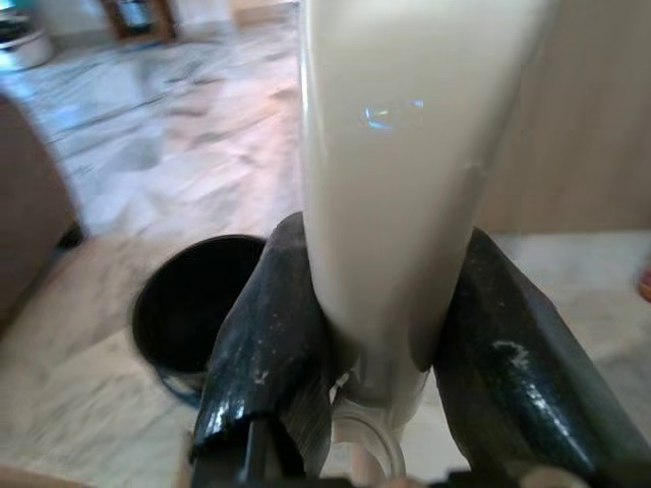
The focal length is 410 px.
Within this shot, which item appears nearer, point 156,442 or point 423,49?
point 423,49

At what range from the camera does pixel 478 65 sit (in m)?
0.075

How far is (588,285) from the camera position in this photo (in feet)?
2.985

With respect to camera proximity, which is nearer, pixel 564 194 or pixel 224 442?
pixel 224 442

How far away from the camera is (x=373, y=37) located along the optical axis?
0.251 feet

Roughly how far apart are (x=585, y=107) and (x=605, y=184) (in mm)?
198

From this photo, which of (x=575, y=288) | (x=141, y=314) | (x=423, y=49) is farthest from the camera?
(x=575, y=288)

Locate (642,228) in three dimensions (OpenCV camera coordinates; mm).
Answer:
(757, -27, 981)

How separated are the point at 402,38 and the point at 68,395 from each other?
108.2 centimetres

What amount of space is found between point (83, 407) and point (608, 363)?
1.087m

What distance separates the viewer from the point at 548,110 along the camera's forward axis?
81.1cm

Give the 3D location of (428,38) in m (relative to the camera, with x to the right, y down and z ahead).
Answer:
(0.019, -0.036, 0.074)

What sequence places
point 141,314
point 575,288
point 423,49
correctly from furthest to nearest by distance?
point 575,288 → point 141,314 → point 423,49

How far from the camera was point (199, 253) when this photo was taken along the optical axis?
2.576 feet

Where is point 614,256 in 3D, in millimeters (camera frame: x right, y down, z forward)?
(672, 40, 953)

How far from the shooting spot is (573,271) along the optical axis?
93.7cm

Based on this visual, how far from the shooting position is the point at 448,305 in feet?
0.215

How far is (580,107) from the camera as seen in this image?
0.806 metres

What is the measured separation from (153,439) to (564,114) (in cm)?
104.7

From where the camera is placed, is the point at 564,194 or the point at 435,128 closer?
the point at 435,128

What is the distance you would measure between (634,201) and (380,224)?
1.087 m

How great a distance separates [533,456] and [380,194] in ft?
0.200

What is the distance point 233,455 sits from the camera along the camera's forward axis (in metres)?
0.085
